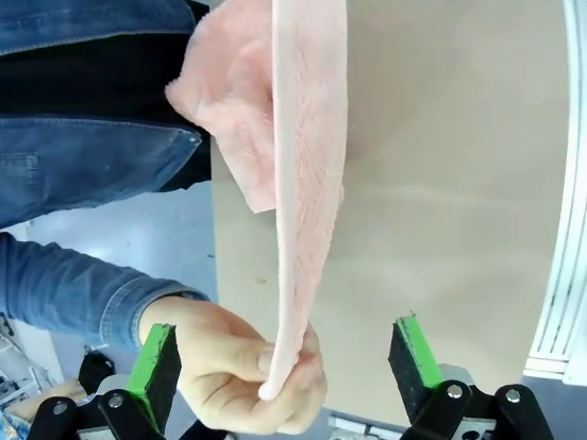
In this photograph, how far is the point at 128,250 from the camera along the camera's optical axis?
2176 millimetres

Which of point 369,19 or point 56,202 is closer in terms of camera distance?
point 56,202

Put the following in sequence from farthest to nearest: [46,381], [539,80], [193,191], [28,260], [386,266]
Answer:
1. [46,381]
2. [193,191]
3. [386,266]
4. [539,80]
5. [28,260]

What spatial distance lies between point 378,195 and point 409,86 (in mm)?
172

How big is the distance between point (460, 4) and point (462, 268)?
15.55 inches

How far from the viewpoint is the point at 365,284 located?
628 mm

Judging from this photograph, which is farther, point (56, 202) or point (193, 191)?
point (193, 191)

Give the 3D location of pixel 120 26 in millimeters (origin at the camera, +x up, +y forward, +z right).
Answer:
(289, 484, -255)

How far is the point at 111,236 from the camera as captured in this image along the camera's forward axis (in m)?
2.22

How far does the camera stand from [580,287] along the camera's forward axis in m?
0.59

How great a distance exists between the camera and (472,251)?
539 mm

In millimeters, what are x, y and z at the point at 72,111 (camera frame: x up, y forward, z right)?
(148, 447, -296)

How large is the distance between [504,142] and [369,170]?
0.688 ft

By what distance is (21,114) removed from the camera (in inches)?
15.14

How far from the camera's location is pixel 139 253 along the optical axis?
2.14m

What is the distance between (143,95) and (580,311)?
886 millimetres

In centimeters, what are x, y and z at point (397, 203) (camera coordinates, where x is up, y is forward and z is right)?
(2.5, 57.4, 15.8)

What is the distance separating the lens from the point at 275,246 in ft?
2.25

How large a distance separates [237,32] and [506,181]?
502mm

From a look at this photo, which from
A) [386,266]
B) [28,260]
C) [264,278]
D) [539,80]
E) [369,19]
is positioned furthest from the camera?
[264,278]

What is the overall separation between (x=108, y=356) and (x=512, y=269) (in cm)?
286.0

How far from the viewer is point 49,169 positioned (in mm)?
434
